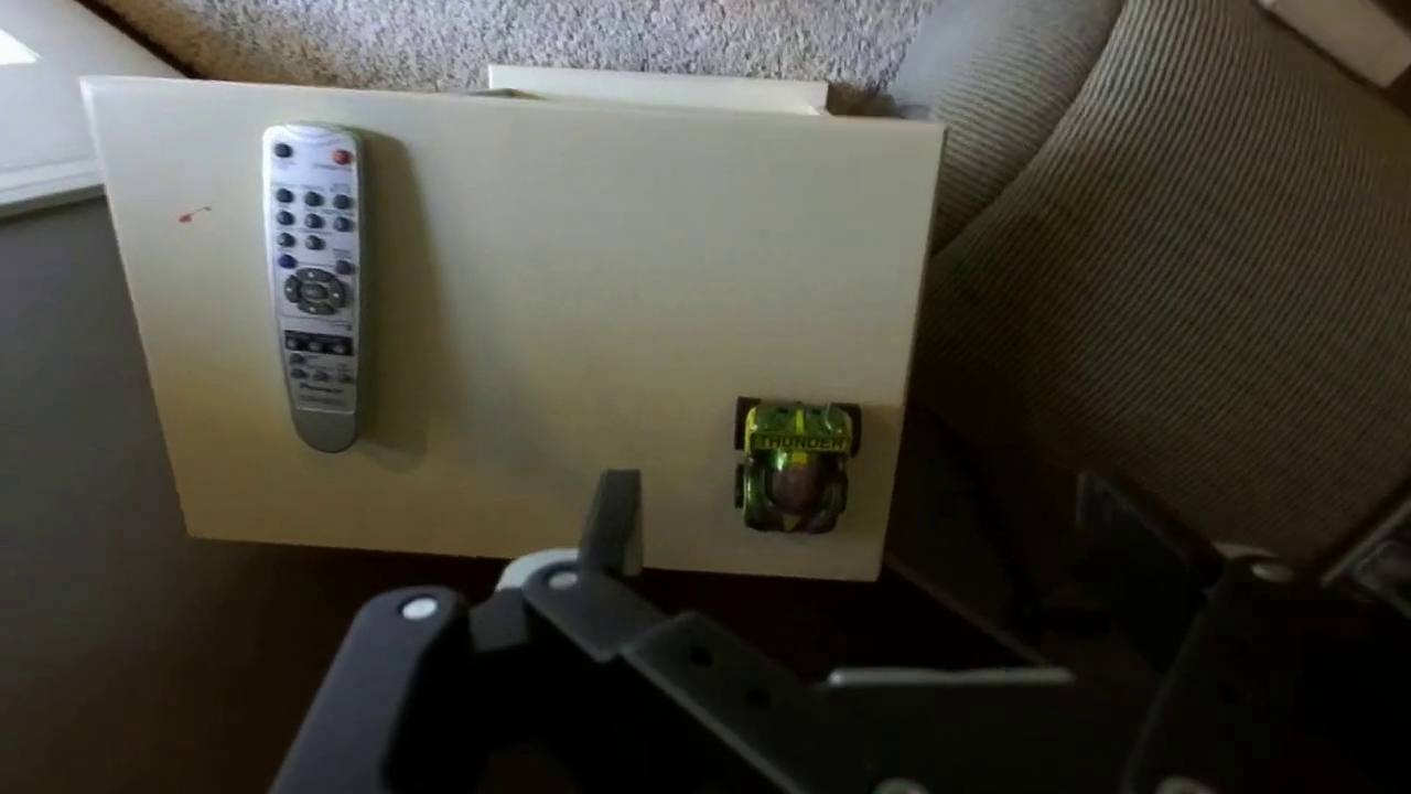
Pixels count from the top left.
Is there more horizontal room between the remote and the right edge of the photo than between it and the left edge?
a) no
b) yes
b

If you scatter-plot the objects' pixel coordinates on matplotlib's default y-up axes without inverting them, which of the remote or the car is plotted higher?
a) the remote
b) the car
b

After trading the spots of the remote and the car, which way would the car have moved in the picture, left or right?
a) right
b) left
b

